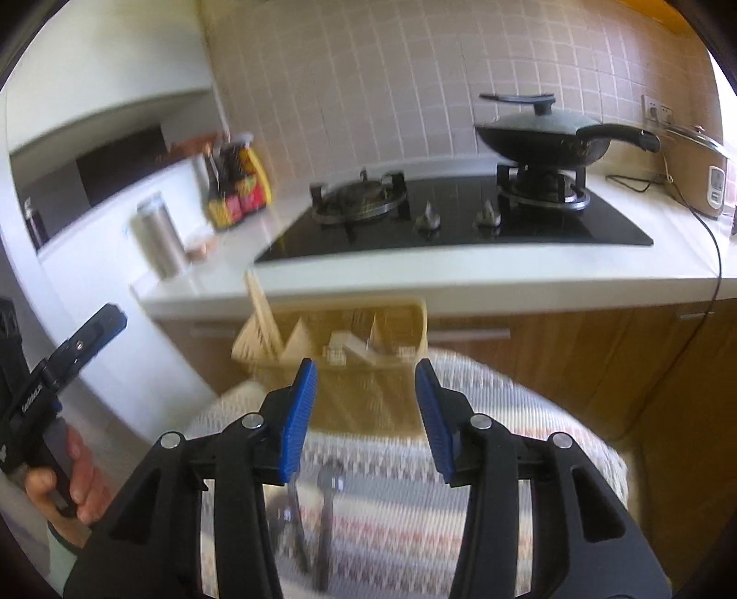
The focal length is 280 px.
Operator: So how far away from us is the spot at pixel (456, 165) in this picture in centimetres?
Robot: 74.3
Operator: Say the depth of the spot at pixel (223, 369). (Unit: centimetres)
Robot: 63.8
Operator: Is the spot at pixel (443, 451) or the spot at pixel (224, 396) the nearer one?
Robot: spot at pixel (443, 451)
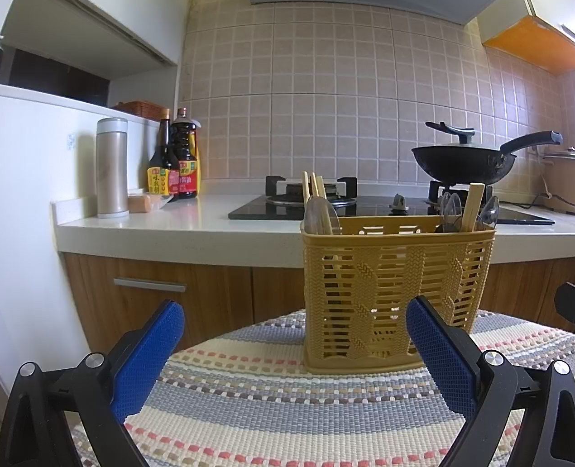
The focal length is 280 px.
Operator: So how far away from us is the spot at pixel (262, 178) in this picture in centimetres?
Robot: 96.2
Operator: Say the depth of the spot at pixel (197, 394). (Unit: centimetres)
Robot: 22.6
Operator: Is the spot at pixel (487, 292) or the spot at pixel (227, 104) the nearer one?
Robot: spot at pixel (487, 292)
